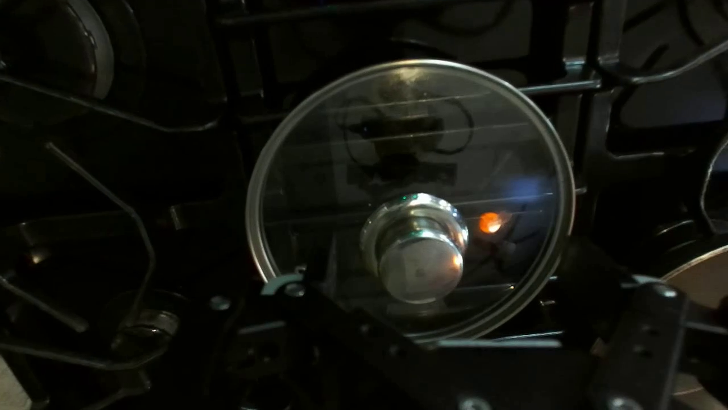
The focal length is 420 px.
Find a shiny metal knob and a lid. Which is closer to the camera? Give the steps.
Shiny metal knob: at (413, 240), depth ≈ 20.5 cm
Lid: at (408, 143), depth ≈ 24.0 cm
Comparison: 20.5 < 24.0
Closer to the camera: shiny metal knob
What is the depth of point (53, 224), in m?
0.287
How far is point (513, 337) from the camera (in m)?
0.310
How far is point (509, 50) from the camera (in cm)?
26.0
